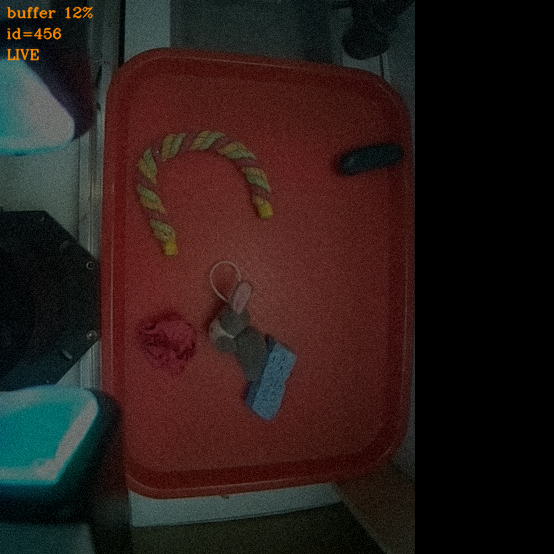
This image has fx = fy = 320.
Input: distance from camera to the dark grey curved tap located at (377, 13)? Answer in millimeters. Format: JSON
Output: {"value_mm": 277}
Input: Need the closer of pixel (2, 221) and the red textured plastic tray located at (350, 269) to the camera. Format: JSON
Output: {"value": "pixel (2, 221)"}
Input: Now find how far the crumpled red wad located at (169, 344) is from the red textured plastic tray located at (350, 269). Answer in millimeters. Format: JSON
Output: {"value_mm": 196}
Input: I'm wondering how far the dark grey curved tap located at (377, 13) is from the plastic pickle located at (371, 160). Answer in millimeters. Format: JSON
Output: {"value_mm": 144}
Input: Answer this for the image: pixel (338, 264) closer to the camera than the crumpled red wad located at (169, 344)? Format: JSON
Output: {"value": false}
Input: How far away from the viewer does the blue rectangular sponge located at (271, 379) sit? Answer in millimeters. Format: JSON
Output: {"value_mm": 292}
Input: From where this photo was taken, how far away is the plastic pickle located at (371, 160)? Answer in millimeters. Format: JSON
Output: {"value_mm": 304}
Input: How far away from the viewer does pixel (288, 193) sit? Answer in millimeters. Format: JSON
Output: {"value_mm": 310}
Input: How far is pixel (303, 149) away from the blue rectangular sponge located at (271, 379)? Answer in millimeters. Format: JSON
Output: {"value_mm": 224}
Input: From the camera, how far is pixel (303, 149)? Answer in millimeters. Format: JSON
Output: {"value_mm": 311}
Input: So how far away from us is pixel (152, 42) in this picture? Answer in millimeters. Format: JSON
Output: {"value_mm": 293}
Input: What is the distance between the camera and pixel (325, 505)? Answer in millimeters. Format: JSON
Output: {"value_mm": 340}
